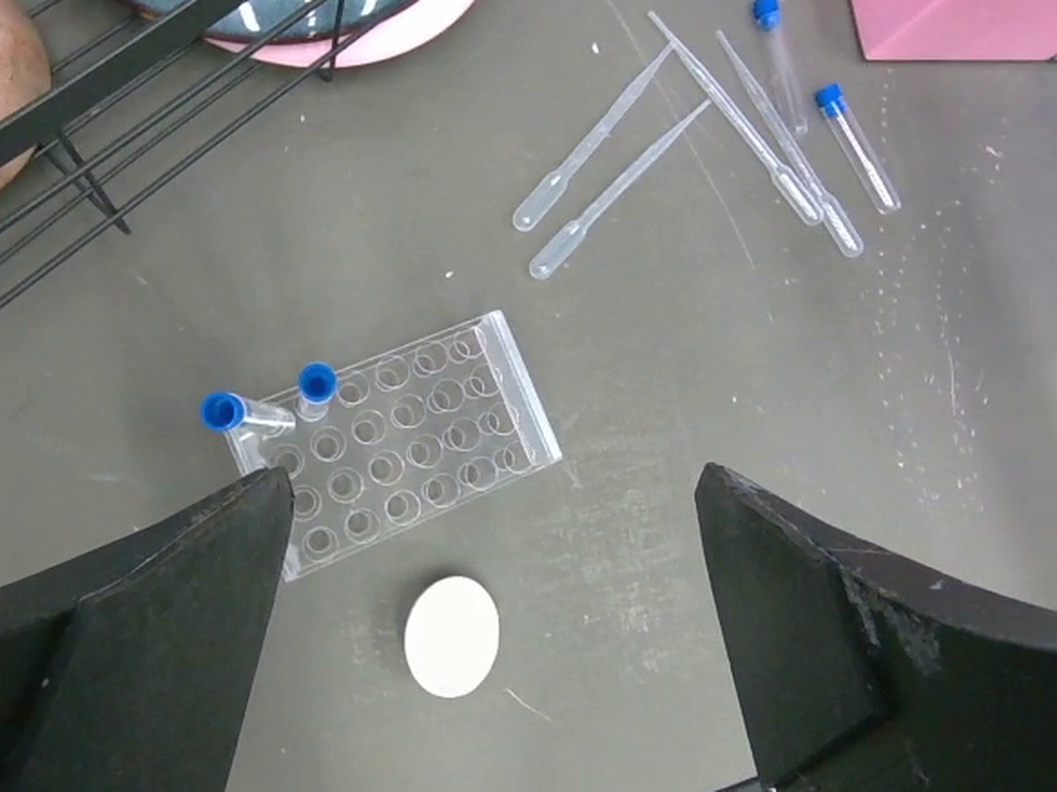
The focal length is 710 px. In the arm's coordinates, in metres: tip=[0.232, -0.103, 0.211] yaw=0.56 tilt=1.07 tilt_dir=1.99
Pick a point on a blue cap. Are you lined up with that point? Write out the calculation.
Blue cap: at (220, 410)
Going straight down, the gripper lands at: (398, 507)
Gap right in the image ≈ -0.071 m
Gap up in the image ≈ 0.032 m
Image right, in the arm's axes = (cos(yaw), sin(yaw)) = (cos(0.56), sin(0.56)) = (0.847, 0.531)
Image up, in the arm's axes = (-sin(yaw), cos(yaw)) = (-0.531, 0.847)
Move = gap right × image right + gap up × image up = -0.071 × (0.847, 0.531) + 0.032 × (-0.531, 0.847) = (-0.077, -0.011) m
Target = tip + move = (0.232, -0.103) + (-0.077, -0.011) = (0.155, -0.114) m
Distance to move = √((-0.077)² + (-0.011)²) = 0.078 m
Lined up (within 0.02 m)? 0.078 ≥ 0.02, so no
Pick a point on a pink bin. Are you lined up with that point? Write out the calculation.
Pink bin: at (921, 8)
Going straight down, the gripper lands at: (398, 507)
Gap right in the image ≈ 0.280 m
Gap up in the image ≈ 0.274 m
Image right, in the arm's axes = (cos(yaw), sin(yaw)) = (cos(0.56), sin(0.56)) = (0.847, 0.531)
Image up, in the arm's axes = (-sin(yaw), cos(yaw)) = (-0.531, 0.847)
Move = gap right × image right + gap up × image up = 0.280 × (0.847, 0.531) + 0.274 × (-0.531, 0.847) = (0.092, 0.381) m
Target = tip + move = (0.232, -0.103) + (0.092, 0.381) = (0.324, 0.278) m
Distance to move = √(0.092² + 0.381²) = 0.392 m
Lined up (within 0.02 m)? 0.392 ≥ 0.02, so no
